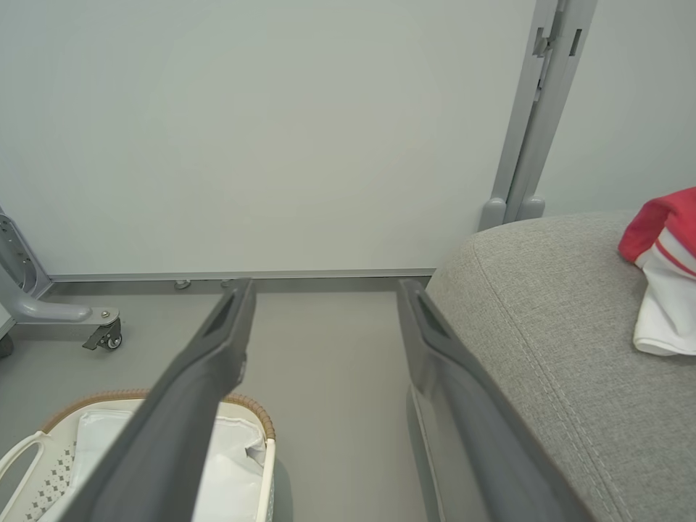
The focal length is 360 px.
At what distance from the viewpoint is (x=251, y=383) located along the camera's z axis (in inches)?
24.14

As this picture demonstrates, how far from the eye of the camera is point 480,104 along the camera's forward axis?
0.567 meters

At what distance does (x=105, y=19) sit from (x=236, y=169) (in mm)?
280

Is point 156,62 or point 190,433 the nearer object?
point 190,433

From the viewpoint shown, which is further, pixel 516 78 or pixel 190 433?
pixel 516 78

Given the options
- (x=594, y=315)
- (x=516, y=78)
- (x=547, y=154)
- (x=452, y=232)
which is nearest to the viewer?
(x=594, y=315)

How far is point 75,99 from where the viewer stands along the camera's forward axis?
1.714 feet

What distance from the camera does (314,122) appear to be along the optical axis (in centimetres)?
57.0

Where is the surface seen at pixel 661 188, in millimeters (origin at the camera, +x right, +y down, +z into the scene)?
(550, -127, 658)

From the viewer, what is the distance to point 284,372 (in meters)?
0.634

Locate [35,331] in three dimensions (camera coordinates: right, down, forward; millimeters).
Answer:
(-680, 155, 698)

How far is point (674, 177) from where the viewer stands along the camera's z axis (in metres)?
0.644

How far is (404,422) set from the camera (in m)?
0.565

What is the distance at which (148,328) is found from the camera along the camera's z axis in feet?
2.346

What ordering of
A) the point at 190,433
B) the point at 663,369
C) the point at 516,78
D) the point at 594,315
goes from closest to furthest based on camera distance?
the point at 190,433 → the point at 663,369 → the point at 594,315 → the point at 516,78

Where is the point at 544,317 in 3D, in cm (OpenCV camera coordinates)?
(15.1, 4.4, 28.9)

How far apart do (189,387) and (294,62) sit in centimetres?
55.0

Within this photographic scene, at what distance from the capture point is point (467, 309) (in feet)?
1.128

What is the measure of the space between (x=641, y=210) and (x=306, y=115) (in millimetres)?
443

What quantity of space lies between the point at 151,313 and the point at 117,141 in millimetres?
375

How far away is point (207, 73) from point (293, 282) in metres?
0.471

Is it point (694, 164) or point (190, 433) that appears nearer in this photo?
point (190, 433)

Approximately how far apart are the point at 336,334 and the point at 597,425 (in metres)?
0.515
